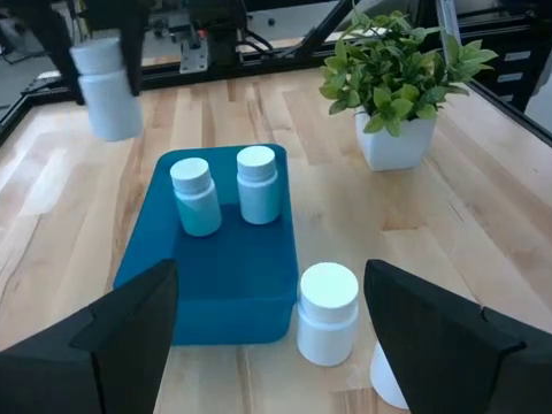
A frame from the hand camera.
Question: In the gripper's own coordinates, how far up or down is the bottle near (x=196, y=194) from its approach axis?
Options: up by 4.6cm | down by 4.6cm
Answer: down by 4.6cm

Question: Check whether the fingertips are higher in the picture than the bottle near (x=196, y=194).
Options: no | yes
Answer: no

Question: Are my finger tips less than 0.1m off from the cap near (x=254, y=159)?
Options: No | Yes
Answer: No

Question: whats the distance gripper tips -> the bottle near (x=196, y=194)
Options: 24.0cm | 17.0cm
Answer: 24.0cm

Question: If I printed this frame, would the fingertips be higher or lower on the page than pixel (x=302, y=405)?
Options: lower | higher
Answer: higher

